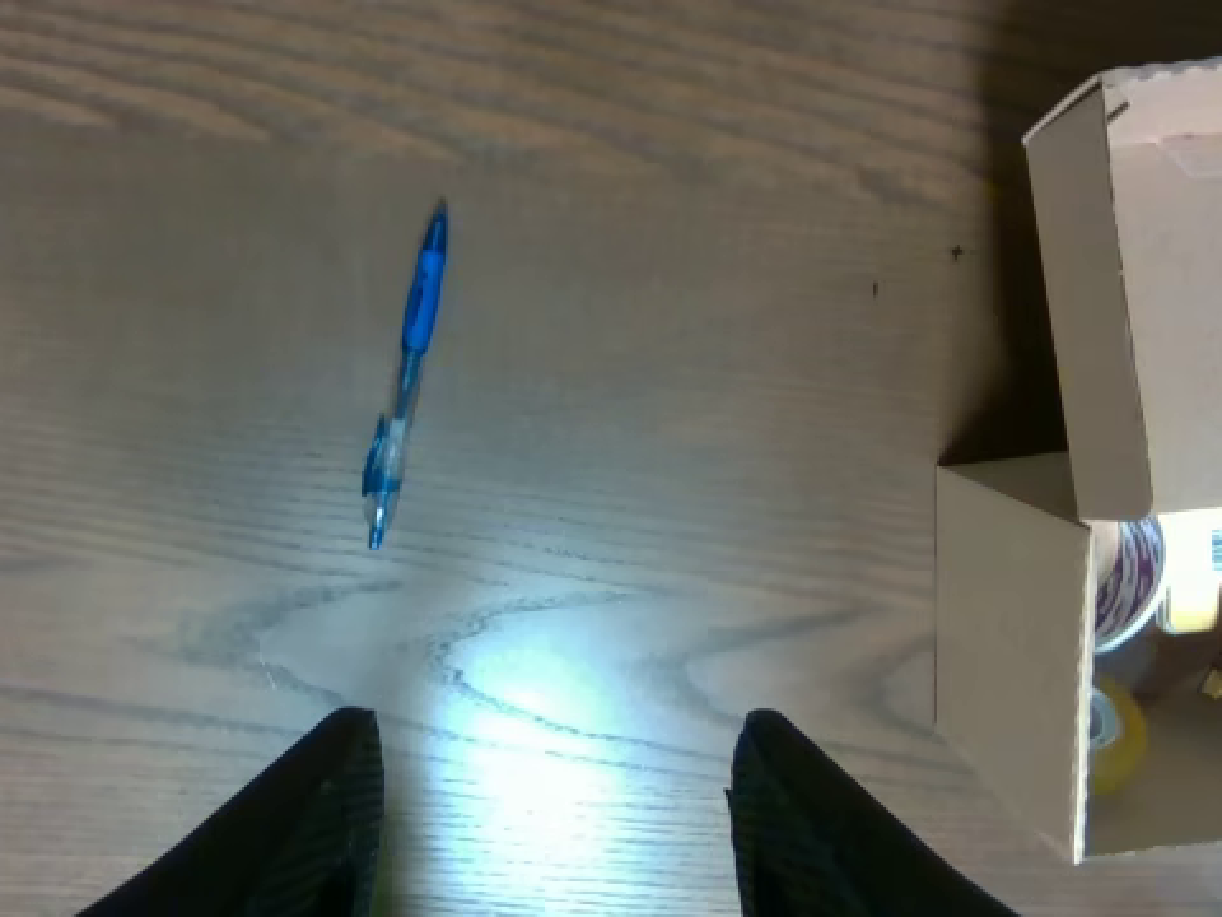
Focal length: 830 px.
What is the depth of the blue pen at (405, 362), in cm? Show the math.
Real size ≈ 14.4 cm
Endpoints: (369, 545), (436, 210)
Size in pixels = √((436 - 369)² + (545 - 210)²) = 342 px
Depth = focal length · real size / size in pixels = 830 · 14.4 / 342 = 34.9 cm
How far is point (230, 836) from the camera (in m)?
0.064
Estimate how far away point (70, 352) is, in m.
0.338
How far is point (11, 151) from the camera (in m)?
0.320
